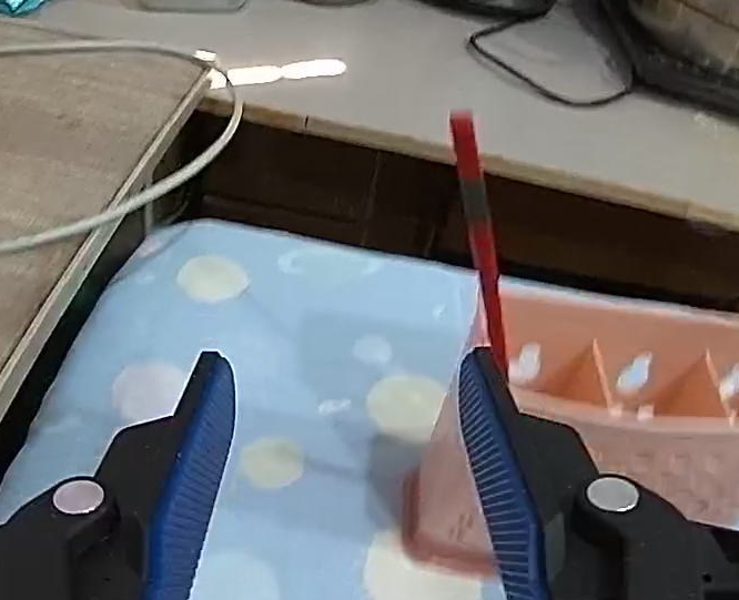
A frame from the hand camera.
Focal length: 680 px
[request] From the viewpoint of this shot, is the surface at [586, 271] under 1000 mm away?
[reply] Yes
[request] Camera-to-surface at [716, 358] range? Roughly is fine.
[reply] 311 mm
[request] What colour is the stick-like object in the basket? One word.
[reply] Red
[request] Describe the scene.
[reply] Two black and blue gripper fingers reach over a light blue surface with pale spots. A pink plastic container with dividers sits on the right, with a thin upright object in it. Behind are a grey counter with a dark cord and, on the left, a brownish surface with a pale cable across it.
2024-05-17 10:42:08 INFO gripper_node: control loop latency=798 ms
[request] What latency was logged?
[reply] The logged control loop latency was 798 ms.
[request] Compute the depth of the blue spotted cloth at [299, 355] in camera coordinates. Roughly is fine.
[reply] 427 mm
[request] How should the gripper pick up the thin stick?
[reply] Grip gently, lift straight up.
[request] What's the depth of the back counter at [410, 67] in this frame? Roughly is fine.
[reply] 666 mm
